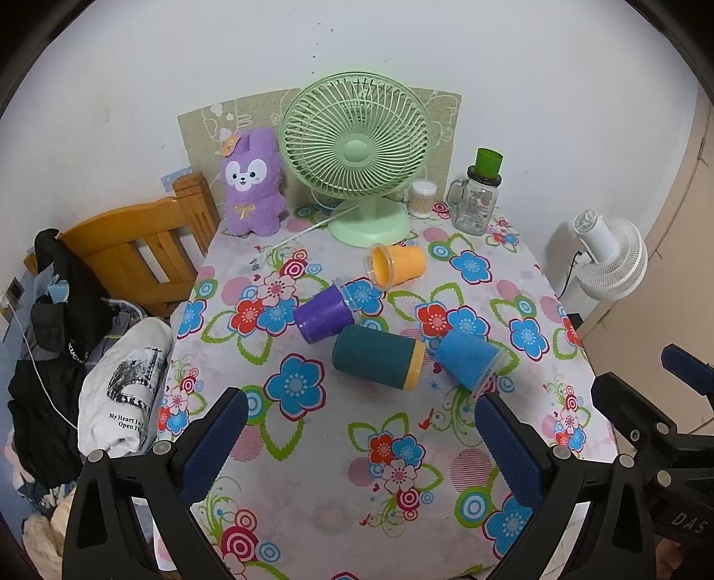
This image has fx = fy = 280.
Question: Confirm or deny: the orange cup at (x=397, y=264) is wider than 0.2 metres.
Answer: no

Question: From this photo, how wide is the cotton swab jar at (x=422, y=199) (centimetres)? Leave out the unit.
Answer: 6.1

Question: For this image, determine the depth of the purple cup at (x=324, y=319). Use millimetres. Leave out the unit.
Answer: 360

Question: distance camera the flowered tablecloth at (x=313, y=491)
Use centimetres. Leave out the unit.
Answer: 27.3

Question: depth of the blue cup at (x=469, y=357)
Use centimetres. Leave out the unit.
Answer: 31.8

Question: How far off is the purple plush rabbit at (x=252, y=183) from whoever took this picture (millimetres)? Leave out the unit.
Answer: 467

